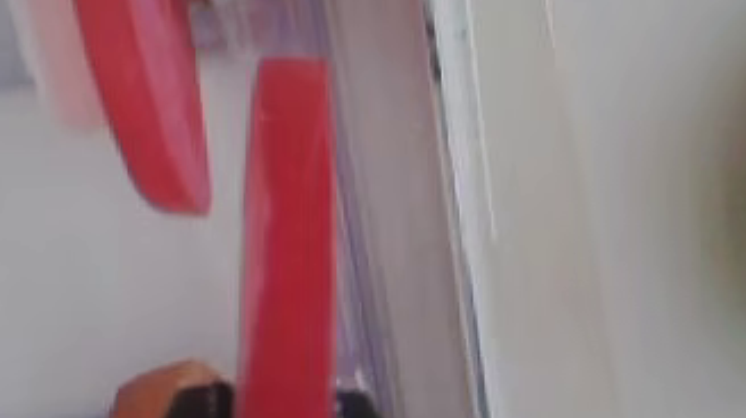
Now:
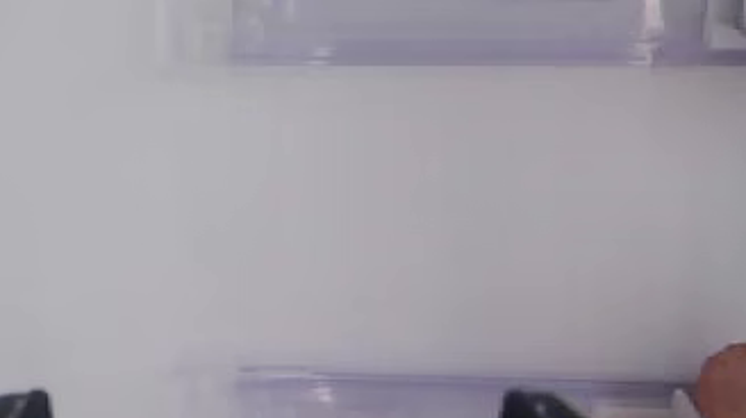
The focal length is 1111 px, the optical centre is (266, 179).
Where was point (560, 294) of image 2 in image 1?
[6, 342]
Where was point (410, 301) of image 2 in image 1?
out of view
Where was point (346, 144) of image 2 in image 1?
out of view
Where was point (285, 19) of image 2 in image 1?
out of view
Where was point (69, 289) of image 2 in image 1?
out of view
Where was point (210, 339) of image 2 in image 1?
out of view
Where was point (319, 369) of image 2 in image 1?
out of view
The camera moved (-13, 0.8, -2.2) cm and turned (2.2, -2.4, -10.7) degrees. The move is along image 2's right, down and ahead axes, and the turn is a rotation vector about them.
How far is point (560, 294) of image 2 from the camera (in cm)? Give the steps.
In image 1: (6, 342)
Lens distortion: small
With the camera's turn undone = (6, 342) rotated by (-2.2, 2.4, 10.7) degrees = (24, 337)
Shift in x = 24 - 560 = -536 px
Pixels from centre = 24 - 266 = -242 px
Depth = (focal length * move right - pixels from centre * move ahead) / shift = (1111 * (-13) - (-242) * (-2.2)) / (-536) = (-14443 - 532.4) / (-536) = -14975.4 / (-536) = 27.9 cm
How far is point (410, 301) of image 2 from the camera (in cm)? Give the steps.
In image 1: out of view, so can't triangulate
Estimated depth ≈ 28.4 cm
